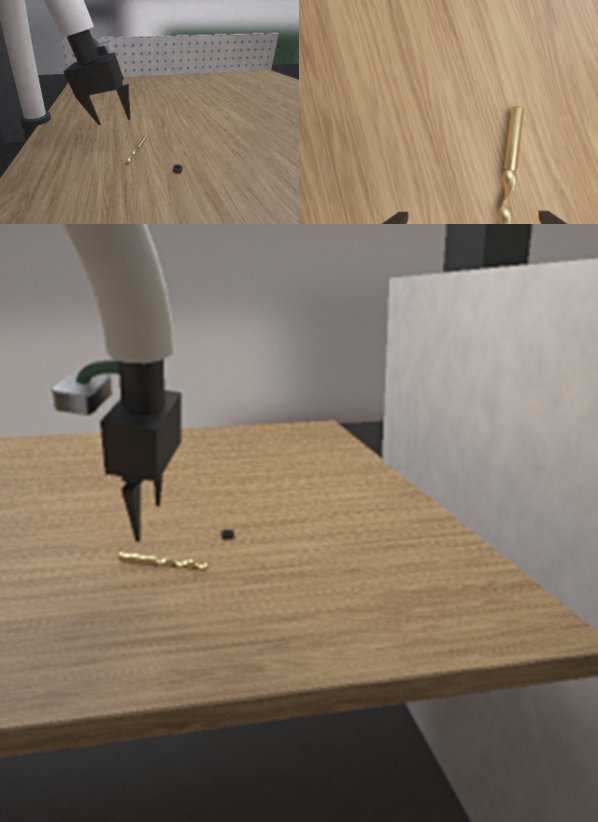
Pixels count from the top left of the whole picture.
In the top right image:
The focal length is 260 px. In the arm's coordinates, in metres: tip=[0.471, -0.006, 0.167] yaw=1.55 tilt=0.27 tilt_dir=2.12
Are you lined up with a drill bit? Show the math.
Drill bit: pixel (509, 178)
Where the gripper would land: (450, 187)
Gap right in the image ≈ 0.049 m
Gap up in the image ≈ 0.007 m
Image right, in the arm's axes = (cos(yaw), sin(yaw)) = (cos(1.55), sin(1.55)) = (0.021, 1.000)
Image up, in the arm's axes = (-sin(yaw), cos(yaw)) = (-1.000, 0.021)
Move = gap right * image right + gap up * image up = 0.049 * (0.021, 1.000) + 0.007 * (-1.000, 0.021) = (-0.006, 0.049) m
New position = tip + move = (0.471, -0.006) + (-0.006, 0.049) = (0.465, 0.043) m
Distance to move = sqrt((-0.006)^2 + 0.049^2) = 0.049 m
Lined up (within 0.02 m)? 0.049 >= 0.02, so no
